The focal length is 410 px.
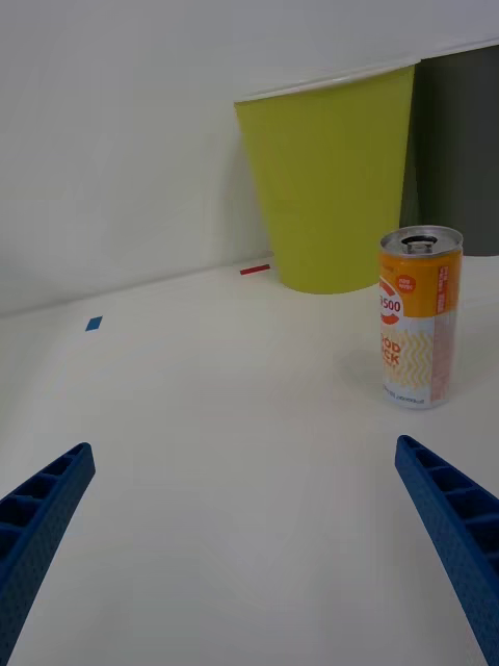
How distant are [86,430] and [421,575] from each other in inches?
11.59

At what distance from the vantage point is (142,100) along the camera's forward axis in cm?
53.2

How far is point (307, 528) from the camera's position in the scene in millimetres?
246

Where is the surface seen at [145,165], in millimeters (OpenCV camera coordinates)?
(-145, -238, 573)

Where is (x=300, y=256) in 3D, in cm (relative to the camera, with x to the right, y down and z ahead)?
(6.4, -9.5, 49.3)

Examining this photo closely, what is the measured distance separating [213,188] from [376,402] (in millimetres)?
408

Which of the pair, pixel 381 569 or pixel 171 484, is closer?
pixel 381 569

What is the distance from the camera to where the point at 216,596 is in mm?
220

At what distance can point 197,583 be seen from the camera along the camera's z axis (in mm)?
229

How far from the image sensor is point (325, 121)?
38.8cm

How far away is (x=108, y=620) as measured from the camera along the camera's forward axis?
22.0 cm

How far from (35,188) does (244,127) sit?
0.325 meters

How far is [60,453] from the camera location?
358 millimetres

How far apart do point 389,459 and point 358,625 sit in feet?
0.365

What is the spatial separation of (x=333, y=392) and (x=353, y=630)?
7.38 inches

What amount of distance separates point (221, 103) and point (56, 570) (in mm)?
549

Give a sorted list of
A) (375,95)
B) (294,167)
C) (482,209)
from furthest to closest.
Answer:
(482,209), (294,167), (375,95)

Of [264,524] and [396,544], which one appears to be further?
[264,524]

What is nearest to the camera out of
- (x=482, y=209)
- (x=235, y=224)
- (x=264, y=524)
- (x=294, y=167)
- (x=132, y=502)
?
(x=264, y=524)

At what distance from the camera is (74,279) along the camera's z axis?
2.109 feet

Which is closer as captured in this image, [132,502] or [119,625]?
[119,625]

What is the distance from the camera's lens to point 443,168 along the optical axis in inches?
19.06

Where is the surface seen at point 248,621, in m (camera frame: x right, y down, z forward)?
(0.000, 0.146, 0.206)
